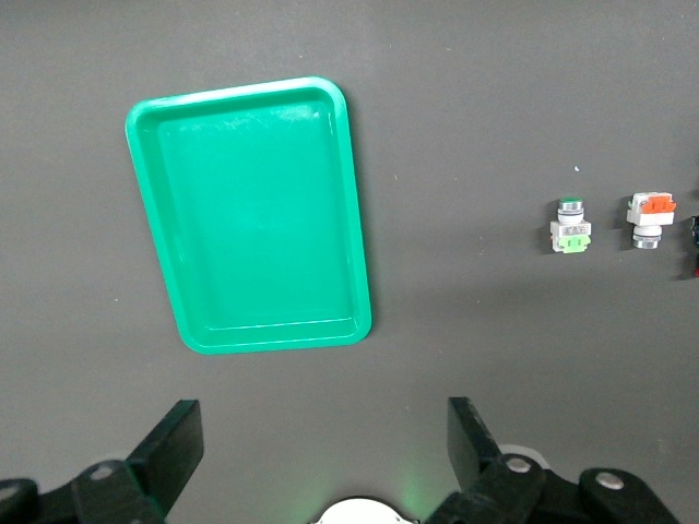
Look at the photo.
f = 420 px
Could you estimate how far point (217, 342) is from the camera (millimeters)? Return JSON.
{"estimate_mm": 582}

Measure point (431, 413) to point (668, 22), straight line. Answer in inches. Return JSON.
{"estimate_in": 21.7}

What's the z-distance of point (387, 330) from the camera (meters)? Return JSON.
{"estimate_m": 0.583}

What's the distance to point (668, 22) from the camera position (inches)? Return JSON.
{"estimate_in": 17.6}

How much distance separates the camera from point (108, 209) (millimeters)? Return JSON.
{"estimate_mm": 555}

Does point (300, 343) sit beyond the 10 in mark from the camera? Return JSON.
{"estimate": true}

